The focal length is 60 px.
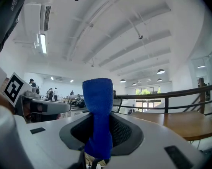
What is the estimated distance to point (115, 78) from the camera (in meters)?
6.326

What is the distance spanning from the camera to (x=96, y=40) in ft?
7.901

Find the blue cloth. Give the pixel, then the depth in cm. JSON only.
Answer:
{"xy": [99, 112], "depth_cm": 8.9}

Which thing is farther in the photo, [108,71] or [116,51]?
[108,71]

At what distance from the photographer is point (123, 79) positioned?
4819 millimetres

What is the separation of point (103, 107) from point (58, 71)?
14.125 ft

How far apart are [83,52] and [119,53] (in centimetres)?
231.7

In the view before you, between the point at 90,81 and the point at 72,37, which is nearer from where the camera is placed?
the point at 90,81

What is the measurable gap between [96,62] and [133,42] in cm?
302.8

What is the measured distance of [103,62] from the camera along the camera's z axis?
458.3 centimetres

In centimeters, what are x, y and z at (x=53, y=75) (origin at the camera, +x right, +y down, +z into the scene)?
(-327.3, -58.1, 281.5)

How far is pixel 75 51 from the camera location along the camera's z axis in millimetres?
2815

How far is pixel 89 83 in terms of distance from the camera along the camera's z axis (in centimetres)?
9.5

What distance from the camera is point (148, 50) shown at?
2.905 metres

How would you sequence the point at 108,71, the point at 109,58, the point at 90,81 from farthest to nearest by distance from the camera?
the point at 108,71, the point at 109,58, the point at 90,81

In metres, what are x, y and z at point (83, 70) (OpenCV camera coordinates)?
(-1.704, -1.109, 4.240)

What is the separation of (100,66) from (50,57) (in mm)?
3822

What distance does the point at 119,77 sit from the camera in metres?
6.611
